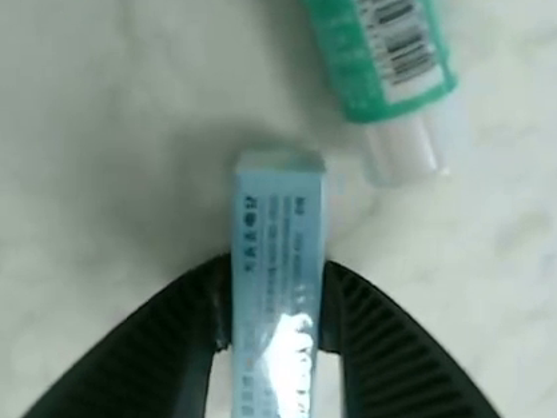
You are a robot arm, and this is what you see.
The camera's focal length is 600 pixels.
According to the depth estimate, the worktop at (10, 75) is 11.0 cm from the camera.
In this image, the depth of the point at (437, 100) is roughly 10.7 cm.
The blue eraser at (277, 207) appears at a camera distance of 11.3 cm.
